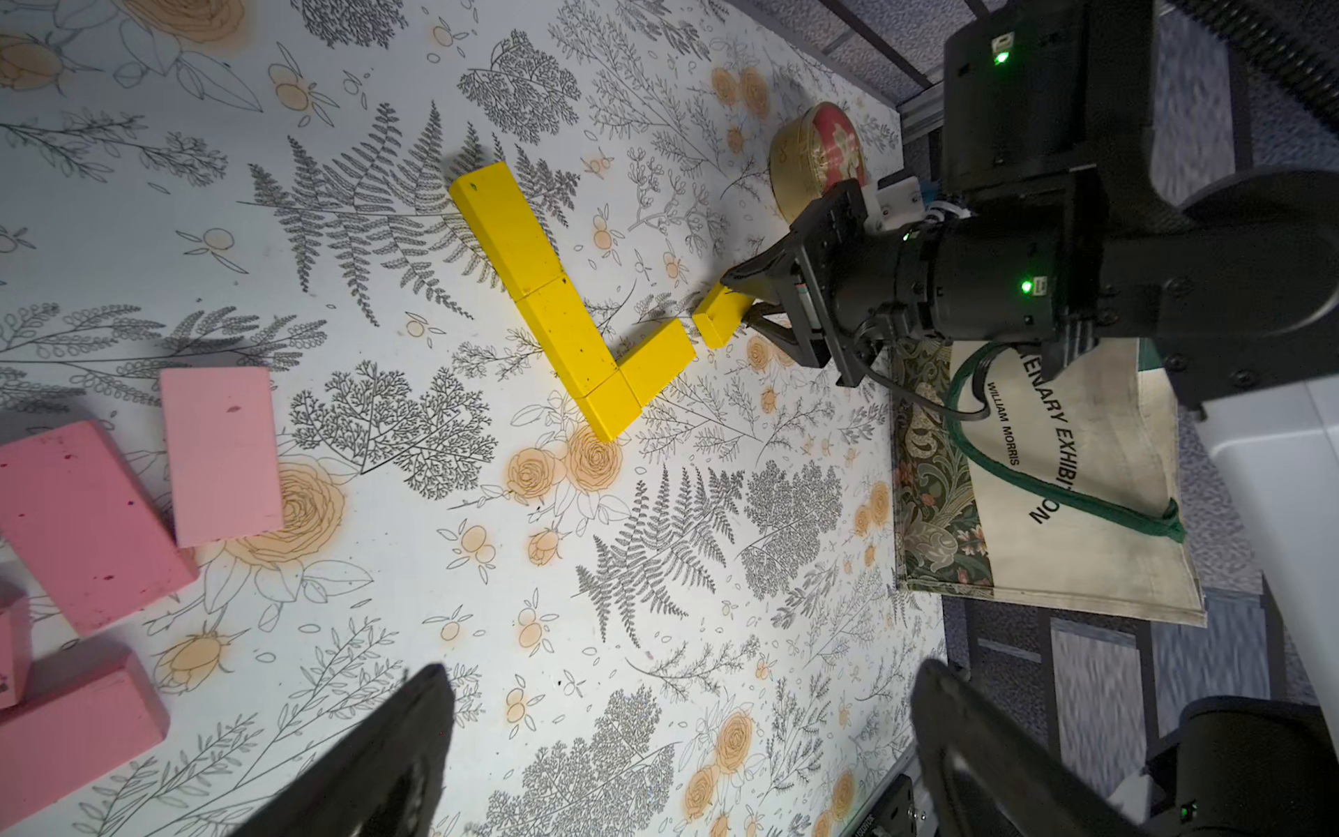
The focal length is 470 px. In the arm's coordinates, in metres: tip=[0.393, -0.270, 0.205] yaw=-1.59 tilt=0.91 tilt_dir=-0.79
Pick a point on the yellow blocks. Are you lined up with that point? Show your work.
Yellow blocks: pixel (572, 333)
Spot straight below the gripper: (429, 565)
Offset right in the picture ~ 0.061 m
Offset up in the picture ~ 0.115 m
Picture right, in the arm's axes = (cos(yaw), sin(yaw)) = (cos(-1.59), sin(-1.59)) = (-0.019, -1.000)
Picture up, in the arm's axes = (-sin(yaw), cos(yaw)) = (1.000, -0.019)
Move = offset right * picture right + offset up * picture up = 0.061 * (-0.019, -1.000) + 0.115 * (1.000, -0.019) = (0.114, -0.063) m
Target = tip + move = (0.393, -0.270) + (0.114, -0.063) = (0.507, -0.333) m
Length of the move = sqrt(0.114**2 + (-0.063)**2) = 0.130 m
Lined up (within 0.02 m)? 0.130 >= 0.02, so no
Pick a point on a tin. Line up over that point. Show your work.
Tin: pixel (819, 155)
Spot straight below the gripper: (429, 565)
Offset right in the picture ~ 0.266 m
Offset up in the picture ~ 0.292 m
Picture right, in the arm's axes = (cos(yaw), sin(yaw)) = (cos(-1.59), sin(-1.59)) = (-0.019, -1.000)
Picture up, in the arm's axes = (-sin(yaw), cos(yaw)) = (1.000, -0.019)
Move = offset right * picture right + offset up * picture up = 0.266 * (-0.019, -1.000) + 0.292 * (1.000, -0.019) = (0.287, -0.272) m
Target = tip + move = (0.393, -0.270) + (0.287, -0.272) = (0.680, -0.542) m
Length of the move = sqrt(0.287**2 + (-0.272)**2) = 0.395 m
Lined up before moving (within 0.02 m)? 0.395 >= 0.02, so no
